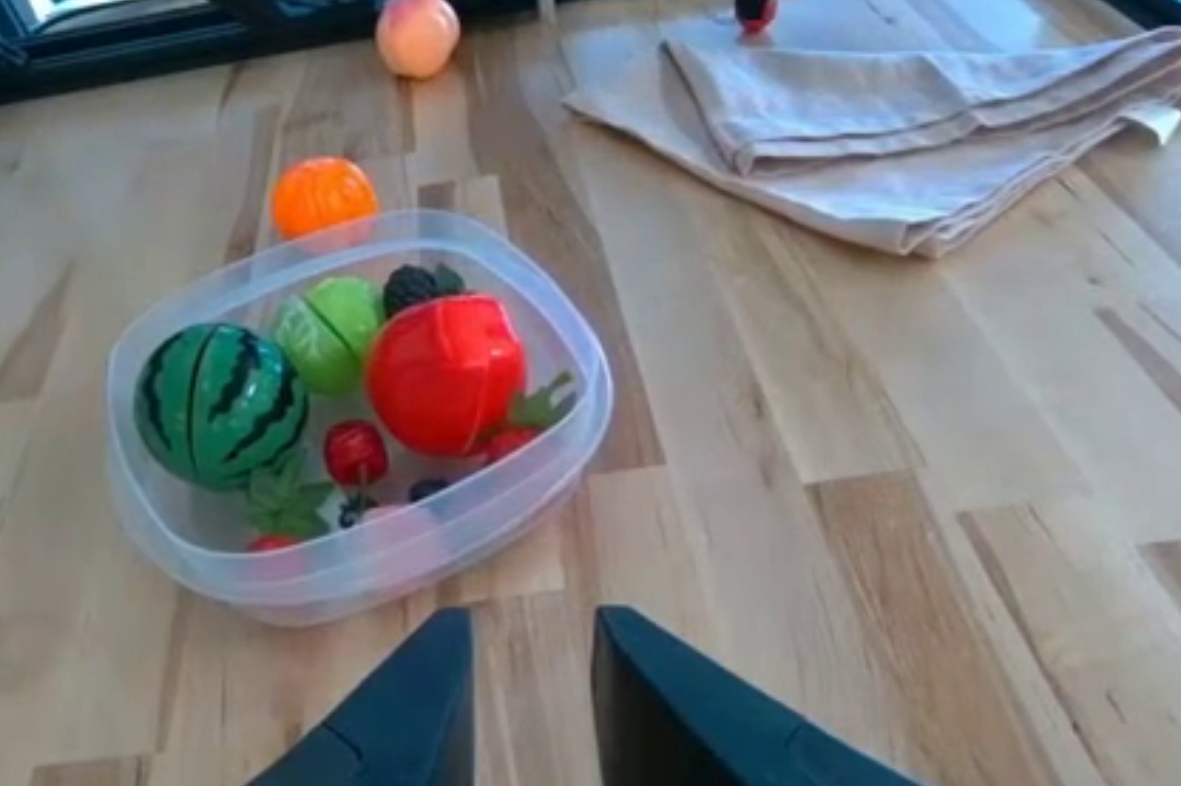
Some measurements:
> Is the green apple narrow enough to fit between gripper fingers opened all the way to 6 cm?
yes
> I'm curious, is the striped melon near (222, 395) wider than 4 cm?
yes
> Tell me the move, in the camera's own directions (left/right, up/down, forward/back), that brings the striped melon near (222, 395) to where the green apple near (330, 319) is. (Unit: centimetres)
3.2 to the right, 3.0 up and 2.5 forward
